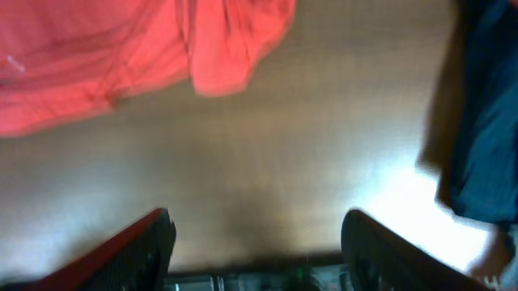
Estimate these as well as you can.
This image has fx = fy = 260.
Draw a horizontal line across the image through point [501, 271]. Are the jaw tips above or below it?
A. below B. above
B. above
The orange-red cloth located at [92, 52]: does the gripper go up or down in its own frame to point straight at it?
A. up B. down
A. up
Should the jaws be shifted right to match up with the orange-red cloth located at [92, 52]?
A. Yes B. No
B. No
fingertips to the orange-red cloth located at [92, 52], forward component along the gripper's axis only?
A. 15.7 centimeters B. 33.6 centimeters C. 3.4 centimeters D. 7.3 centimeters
B. 33.6 centimeters
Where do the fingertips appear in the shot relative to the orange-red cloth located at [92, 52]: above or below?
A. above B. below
B. below
